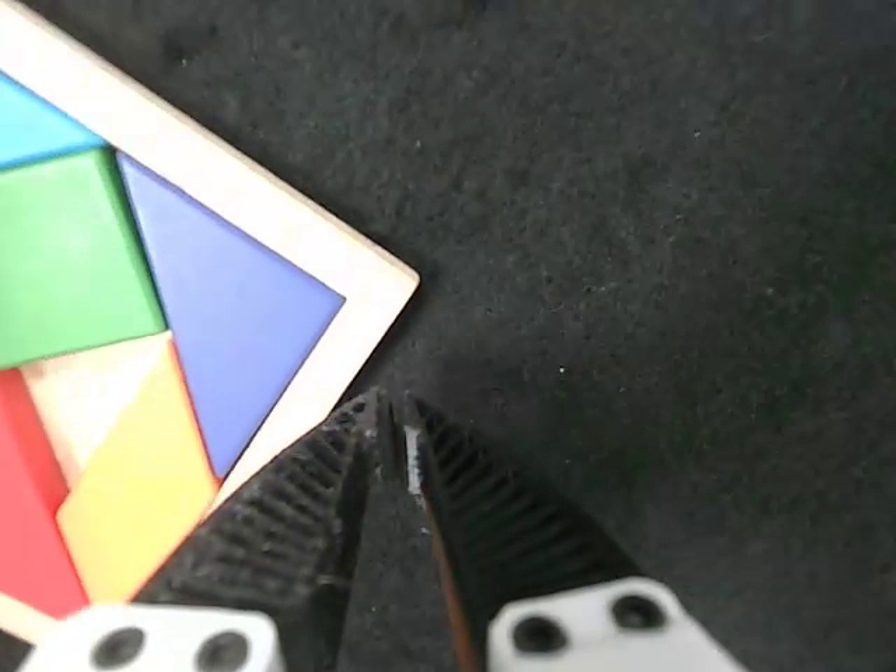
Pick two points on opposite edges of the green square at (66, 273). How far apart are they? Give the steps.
Actual span: about 3.5 cm
Endpoints: (41, 163), (83, 349)
Span in the image = sqrt((83 - 41)^2 + (349 - 163)^2) = 191 px
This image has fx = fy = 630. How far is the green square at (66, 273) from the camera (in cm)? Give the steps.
Depth = focal length * actual span / span in the image = 630 * 3.5 / 191 = 11.5 cm
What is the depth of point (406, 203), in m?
0.12
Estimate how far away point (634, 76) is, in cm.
12.0
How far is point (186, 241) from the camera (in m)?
0.12
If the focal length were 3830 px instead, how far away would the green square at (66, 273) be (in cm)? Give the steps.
Depth = focal length * actual span / span in the image = 3830 * 3.5 / 191 = 70.2 cm
